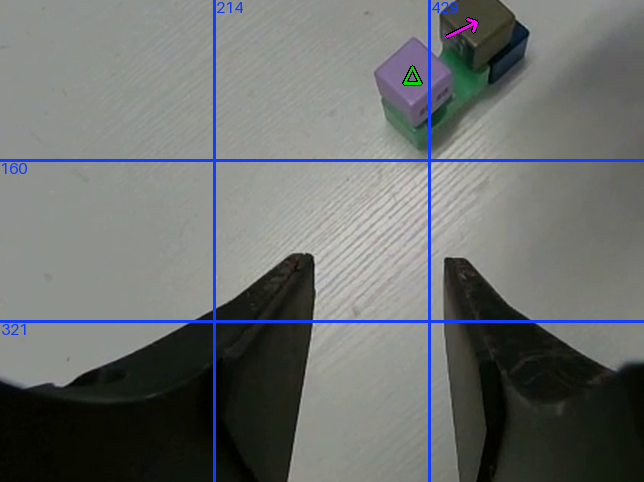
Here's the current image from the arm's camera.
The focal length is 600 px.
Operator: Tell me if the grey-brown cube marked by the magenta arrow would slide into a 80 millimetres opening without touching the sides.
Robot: yes
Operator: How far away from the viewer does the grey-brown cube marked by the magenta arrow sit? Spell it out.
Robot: three hundred thirteen millimetres
